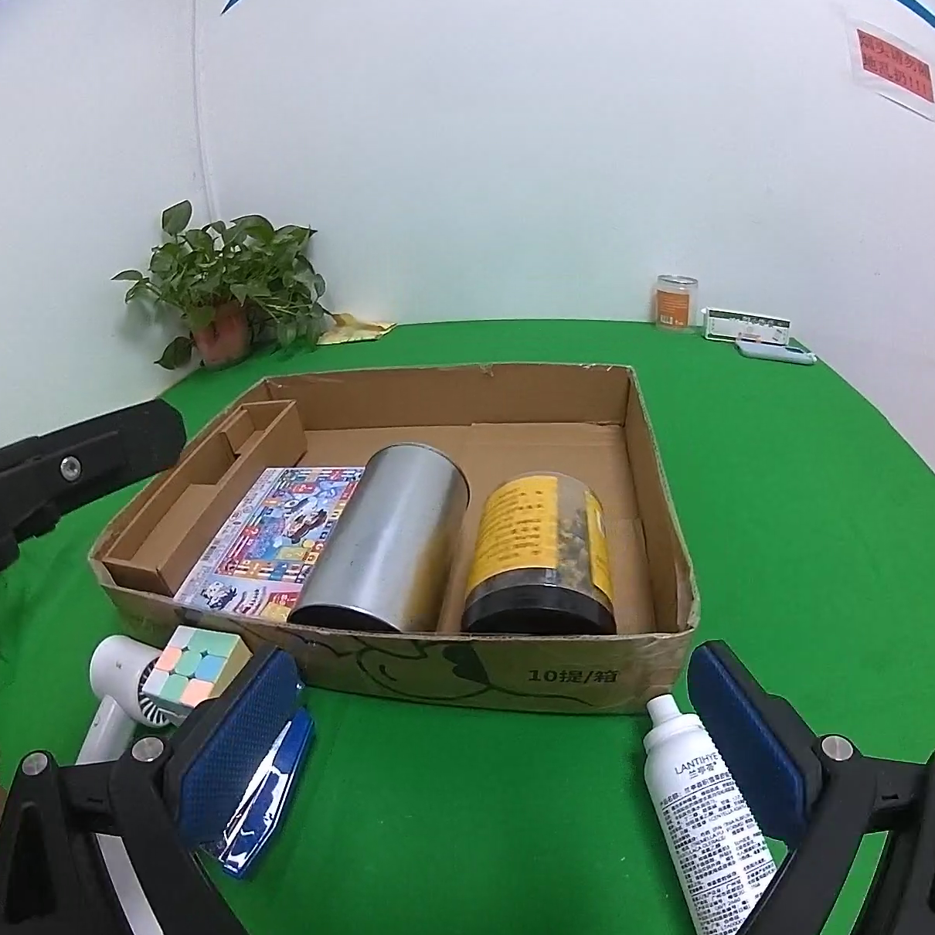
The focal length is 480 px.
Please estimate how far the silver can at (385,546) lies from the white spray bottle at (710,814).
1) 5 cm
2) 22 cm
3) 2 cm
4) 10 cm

2

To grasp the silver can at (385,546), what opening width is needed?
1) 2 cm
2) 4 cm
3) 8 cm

3

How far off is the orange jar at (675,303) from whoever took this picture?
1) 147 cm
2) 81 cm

2

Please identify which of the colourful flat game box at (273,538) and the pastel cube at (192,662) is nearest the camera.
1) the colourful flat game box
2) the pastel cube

2

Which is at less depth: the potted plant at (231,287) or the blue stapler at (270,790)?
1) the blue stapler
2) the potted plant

1

